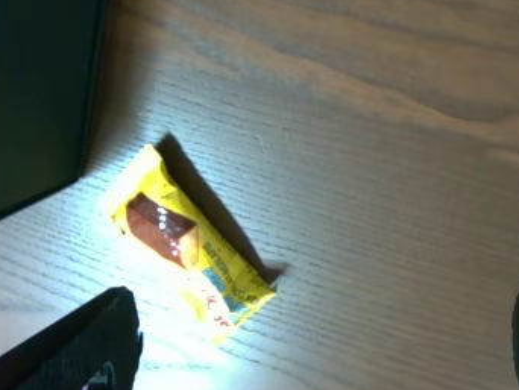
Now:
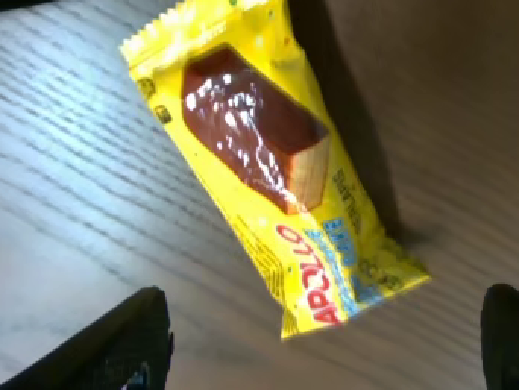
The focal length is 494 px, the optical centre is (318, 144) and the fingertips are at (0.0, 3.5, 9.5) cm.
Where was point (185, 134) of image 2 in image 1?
[133, 238]
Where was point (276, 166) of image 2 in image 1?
[174, 245]
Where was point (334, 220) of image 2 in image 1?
[207, 268]
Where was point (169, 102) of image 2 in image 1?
[122, 224]
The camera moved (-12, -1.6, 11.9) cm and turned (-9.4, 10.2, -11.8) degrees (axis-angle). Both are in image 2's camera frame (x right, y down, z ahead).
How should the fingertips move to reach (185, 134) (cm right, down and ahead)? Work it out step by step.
Match in image 1: (133, 238)
Lens distortion: small
Without the rotation = (133, 238) rotated by (9.4, -10.2, 11.8) degrees = (19, 109)
Disparity in x = 19 - 185 = -166 px
Pixels from centre = 19 - 318 = -299 px
Depth = (focal length × move right - pixels from centre × move ahead) / disparity = (494 × (-12) - (-299) × 11.9) / (-166) = (-5928 - (-3558.1)) / (-166) = -2369.9 / (-166) = 14.3 cm
Right of the camera = (x - centre x) × depth / focal length = (185 - 318) × 14.3 / 494 = -3.9 cm
Down from the camera = (y - centre y) × depth / focal length = (134 - 144) × 14.3 / 494 = -0.3 cm
From the fingertips = (right, down, depth) - fingertips = (-3.9, -0.3, 14.3) - (0.0, 3.5, 9.5) = (-3.9, -3.8, 4.8) cm
Between the fingers? no
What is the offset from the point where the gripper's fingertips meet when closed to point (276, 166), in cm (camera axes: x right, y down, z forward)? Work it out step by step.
Match in image 1: (174, 245)
Lens distortion: small
Without the rotation = (174, 245) rotated by (9.4, -10.2, 11.8) degrees = (65, 125)
Disparity in x = 65 - 276 = -211 px
Pixels from centre = 65 - 318 = -253 px
Depth = (focal length × move right - pixels from centre × move ahead) / disparity = (494 × (-12) - (-253) × 11.9) / (-211) = (-5928 - (-3010.7)) / (-211) = -2917.3 / (-211) = 13.8 cm
Right of the camera = (x - centre x) × depth / focal length = (276 - 318) × 13.8 / 494 = -1.2 cm
Down from the camera = (y - centre y) × depth / focal length = (166 - 144) × 13.8 / 494 = 0.6 cm
From the fingertips = (right, down, depth) - fingertips = (-1.2, 0.6, 13.8) - (0.0, 3.5, 9.5) = (-1.2, -2.9, 4.3) cm
Between the fingers? no
